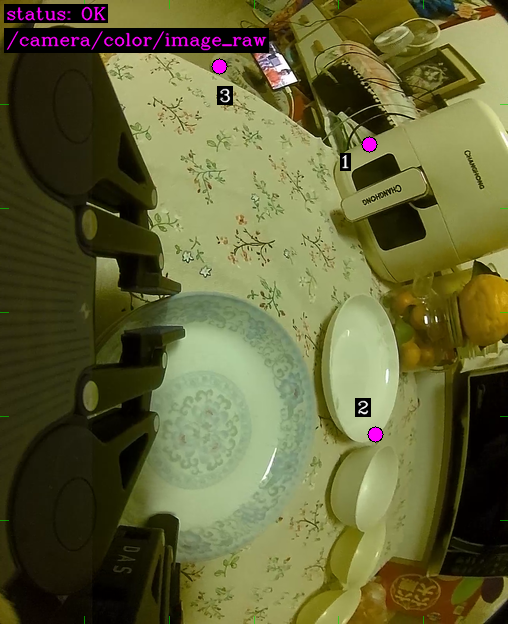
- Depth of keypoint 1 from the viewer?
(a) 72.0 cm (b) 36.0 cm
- (b) 36.0 cm
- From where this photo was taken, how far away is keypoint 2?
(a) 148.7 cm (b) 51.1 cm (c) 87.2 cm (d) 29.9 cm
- (d) 29.9 cm
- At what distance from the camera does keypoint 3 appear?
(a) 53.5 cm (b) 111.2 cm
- (a) 53.5 cm
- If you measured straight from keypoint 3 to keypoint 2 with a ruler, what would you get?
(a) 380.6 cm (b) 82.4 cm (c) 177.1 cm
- (b) 82.4 cm
